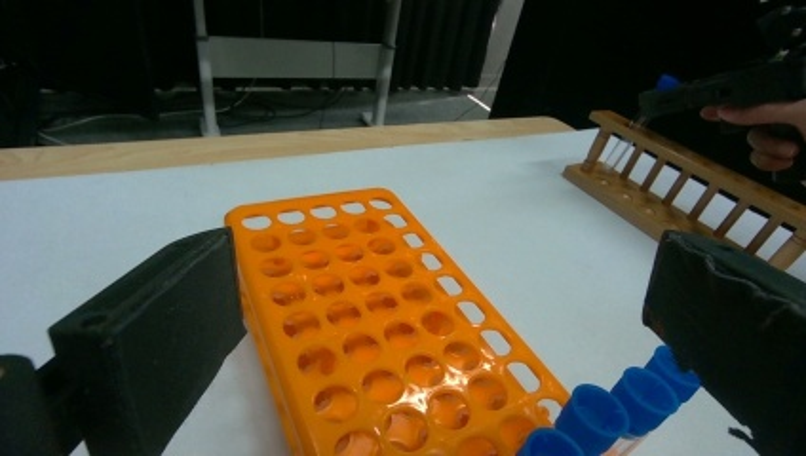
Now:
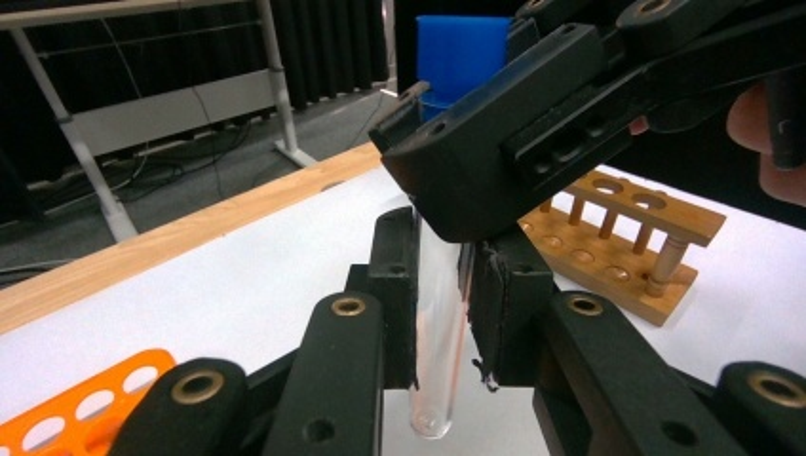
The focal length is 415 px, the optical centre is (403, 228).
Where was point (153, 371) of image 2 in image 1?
[383, 205]
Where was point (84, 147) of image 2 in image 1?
[208, 66]
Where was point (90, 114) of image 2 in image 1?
[222, 40]
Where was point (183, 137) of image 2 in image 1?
[283, 85]
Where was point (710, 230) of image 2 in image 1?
out of view
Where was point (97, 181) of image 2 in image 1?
[208, 100]
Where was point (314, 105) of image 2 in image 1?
[404, 91]
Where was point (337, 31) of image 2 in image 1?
[446, 29]
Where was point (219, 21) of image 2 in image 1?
out of view
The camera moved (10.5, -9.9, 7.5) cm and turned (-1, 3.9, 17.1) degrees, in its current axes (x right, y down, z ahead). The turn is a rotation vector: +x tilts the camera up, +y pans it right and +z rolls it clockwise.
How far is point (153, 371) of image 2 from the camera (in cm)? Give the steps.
In image 1: (383, 205)
Lens distortion: small
With the camera's turn undone = (383, 205) rotated by (1, -3.9, -17.1) degrees = (348, 209)
Shift in x = 348 − 153 = 195 px
Pixels from centre = 348 − 403 = -55 px
Depth = (focal length × move right − pixels from centre × move ahead) / shift = (415 × 10.5 − (-55) × 7.5) / 195 = (4357.5 − (-412.5)) / 195 = 4770 / 195 = 24.5 cm
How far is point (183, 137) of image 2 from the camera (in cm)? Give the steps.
In image 1: (283, 85)
Lens distortion: small
With the camera's turn undone = (283, 85) rotated by (1, -3.9, -17.1) degrees = (212, 120)
Shift in x = 212 − 183 = 29 px
Pixels from centre = 212 − 403 = -191 px
Depth = (focal length × move right − pixels from centre × move ahead) / shift = (415 × 10.5 − (-191) × 7.5) / 29 = (4357.5 − (-1432.5)) / 29 = 5790 / 29 = 199.7 cm
